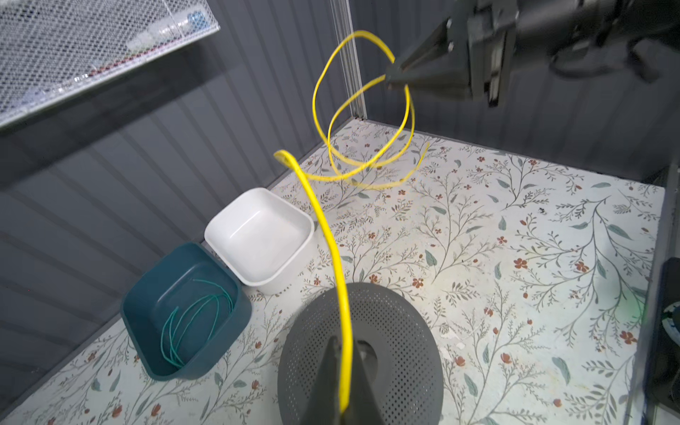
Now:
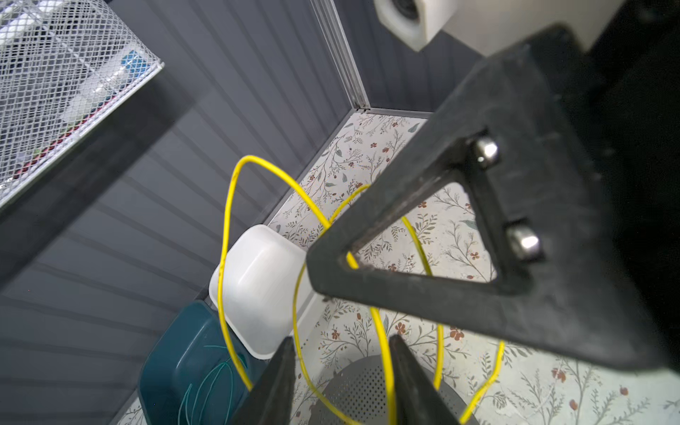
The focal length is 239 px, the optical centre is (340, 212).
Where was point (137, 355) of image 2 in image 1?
[115, 289]
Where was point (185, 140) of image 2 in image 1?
[211, 99]
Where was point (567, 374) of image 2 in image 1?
[494, 311]
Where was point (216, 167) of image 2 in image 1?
[230, 132]
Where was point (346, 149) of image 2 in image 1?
[343, 145]
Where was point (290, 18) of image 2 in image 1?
[315, 27]
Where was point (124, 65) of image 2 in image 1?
[189, 19]
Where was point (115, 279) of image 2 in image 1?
[118, 206]
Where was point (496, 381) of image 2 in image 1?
[443, 316]
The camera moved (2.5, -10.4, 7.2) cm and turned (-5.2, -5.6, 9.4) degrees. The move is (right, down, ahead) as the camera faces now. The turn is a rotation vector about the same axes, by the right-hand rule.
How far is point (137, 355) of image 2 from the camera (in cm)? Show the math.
In image 1: (115, 289)
Lens distortion: small, but non-square pixels can throw off triangulation
Depth ≈ 51.2 cm
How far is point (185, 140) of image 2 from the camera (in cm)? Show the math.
In image 1: (211, 99)
Lens distortion: small, but non-square pixels can throw off triangulation
Depth ≈ 45.9 cm
